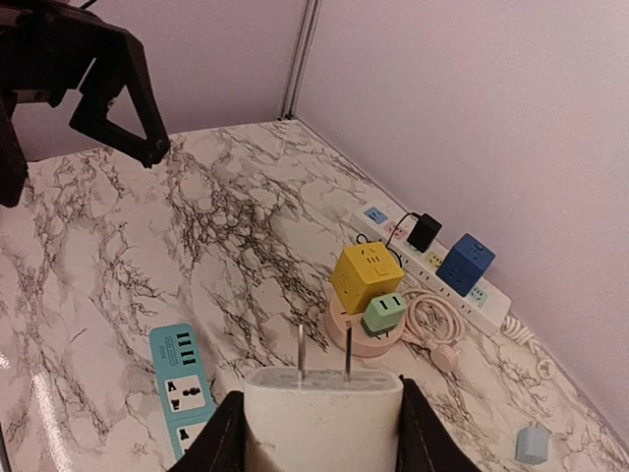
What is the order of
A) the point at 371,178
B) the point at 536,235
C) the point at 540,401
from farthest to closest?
1. the point at 371,178
2. the point at 536,235
3. the point at 540,401

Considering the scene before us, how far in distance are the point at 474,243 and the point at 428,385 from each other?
219 millimetres

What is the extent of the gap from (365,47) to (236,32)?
29.4 centimetres

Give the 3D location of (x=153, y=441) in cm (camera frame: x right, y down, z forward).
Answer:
(-14.8, 20.1, 26.4)

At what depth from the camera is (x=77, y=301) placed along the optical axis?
1.136 ft

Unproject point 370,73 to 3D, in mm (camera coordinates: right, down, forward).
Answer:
(134, -340, 657)

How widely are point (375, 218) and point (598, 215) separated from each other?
0.363 meters

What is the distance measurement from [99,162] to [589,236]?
2.761 feet

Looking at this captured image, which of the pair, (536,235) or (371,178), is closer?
(536,235)

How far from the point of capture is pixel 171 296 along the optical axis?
1.286 feet

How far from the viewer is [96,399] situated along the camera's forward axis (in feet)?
0.897

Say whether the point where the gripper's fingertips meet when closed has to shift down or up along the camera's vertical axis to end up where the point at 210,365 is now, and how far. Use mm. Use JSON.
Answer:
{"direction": "down", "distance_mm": 91}

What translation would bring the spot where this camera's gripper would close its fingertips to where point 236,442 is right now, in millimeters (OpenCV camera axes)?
(-20, 4, -16)

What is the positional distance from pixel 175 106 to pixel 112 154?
20.9 centimetres

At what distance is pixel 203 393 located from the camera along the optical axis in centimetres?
28.8

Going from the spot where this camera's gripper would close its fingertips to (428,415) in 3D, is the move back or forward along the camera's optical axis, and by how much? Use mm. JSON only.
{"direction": "back", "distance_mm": 20}

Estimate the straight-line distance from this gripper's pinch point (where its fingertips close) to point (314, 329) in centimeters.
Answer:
32.0

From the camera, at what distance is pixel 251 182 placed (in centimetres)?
60.1

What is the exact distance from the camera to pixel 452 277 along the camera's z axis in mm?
462

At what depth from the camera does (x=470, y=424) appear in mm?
342

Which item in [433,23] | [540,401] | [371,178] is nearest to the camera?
[540,401]

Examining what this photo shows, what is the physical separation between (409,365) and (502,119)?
403 mm

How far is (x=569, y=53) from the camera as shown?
0.339 meters

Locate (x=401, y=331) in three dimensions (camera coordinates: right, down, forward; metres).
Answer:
(0.117, 0.121, 0.396)

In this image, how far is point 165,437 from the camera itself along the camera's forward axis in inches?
10.64

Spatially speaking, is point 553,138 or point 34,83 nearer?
point 34,83

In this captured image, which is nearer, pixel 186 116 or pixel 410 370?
pixel 410 370
